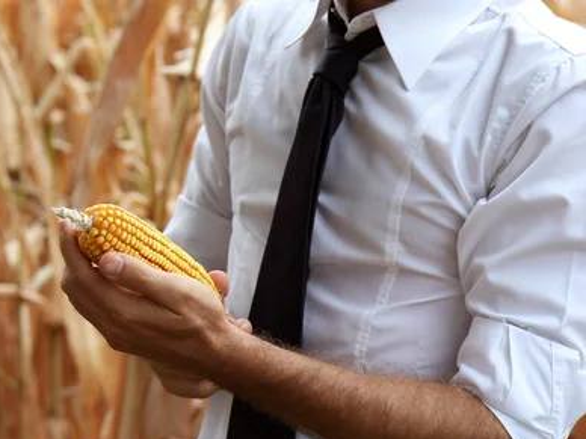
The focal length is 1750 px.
> Roughly how long would you say the corn cob is?
Approximately 0.17 metres
> Tell me how far into the scene the corn cob sits, measured from the camera.
Approximately 1.55 metres
